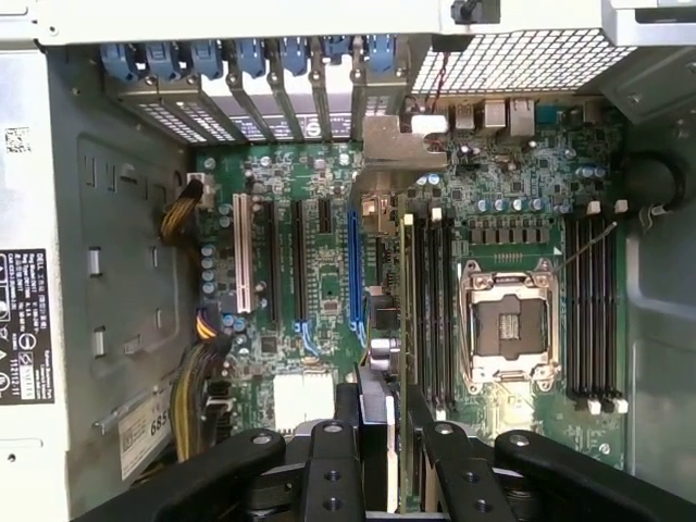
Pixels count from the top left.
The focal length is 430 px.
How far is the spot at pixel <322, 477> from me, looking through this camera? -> ~8.9 cm
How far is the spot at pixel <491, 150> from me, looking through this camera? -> ~31.7 cm
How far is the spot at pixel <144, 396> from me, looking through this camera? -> ~24.2 cm
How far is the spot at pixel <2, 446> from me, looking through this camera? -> ~18.0 cm
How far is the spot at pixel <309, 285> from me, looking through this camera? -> ~32.2 cm
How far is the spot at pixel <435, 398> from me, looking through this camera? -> ~32.2 cm
